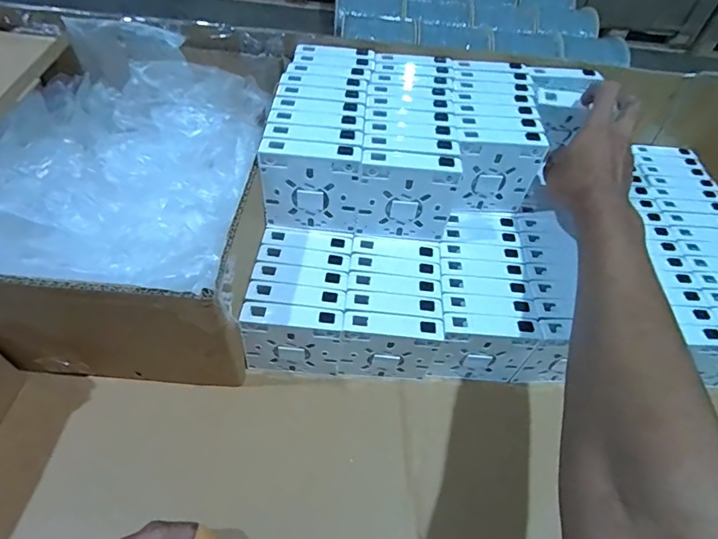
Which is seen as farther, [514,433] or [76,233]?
[514,433]

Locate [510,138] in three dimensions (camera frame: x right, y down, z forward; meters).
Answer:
(0.140, -0.121, 0.397)

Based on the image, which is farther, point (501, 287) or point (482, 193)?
point (482, 193)

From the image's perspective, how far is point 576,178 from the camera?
0.381 metres

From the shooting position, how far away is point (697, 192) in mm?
514

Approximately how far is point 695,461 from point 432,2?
102.54 inches

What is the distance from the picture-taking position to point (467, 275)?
0.408 m

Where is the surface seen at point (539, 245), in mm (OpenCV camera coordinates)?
(187, -25, 444)

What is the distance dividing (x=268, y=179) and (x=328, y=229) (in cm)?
7.7

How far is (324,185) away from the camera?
14.90 inches

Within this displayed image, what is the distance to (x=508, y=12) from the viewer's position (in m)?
2.348

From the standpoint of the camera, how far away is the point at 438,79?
0.451 m

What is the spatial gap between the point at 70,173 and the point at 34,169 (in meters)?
0.025

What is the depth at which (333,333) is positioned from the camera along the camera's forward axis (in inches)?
14.22

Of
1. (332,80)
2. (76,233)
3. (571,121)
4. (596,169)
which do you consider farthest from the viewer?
(571,121)

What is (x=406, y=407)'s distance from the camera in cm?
40.8

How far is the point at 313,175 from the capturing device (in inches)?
14.56

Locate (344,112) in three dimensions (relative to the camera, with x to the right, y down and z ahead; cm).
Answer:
(-1.3, -14.4, 39.5)

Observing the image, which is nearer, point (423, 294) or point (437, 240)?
point (423, 294)

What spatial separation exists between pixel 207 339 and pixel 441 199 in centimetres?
23.0

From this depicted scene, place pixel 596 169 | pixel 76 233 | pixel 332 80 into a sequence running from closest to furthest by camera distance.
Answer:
pixel 76 233 → pixel 596 169 → pixel 332 80

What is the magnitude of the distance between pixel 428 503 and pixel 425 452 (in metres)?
0.041

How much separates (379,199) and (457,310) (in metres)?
0.121
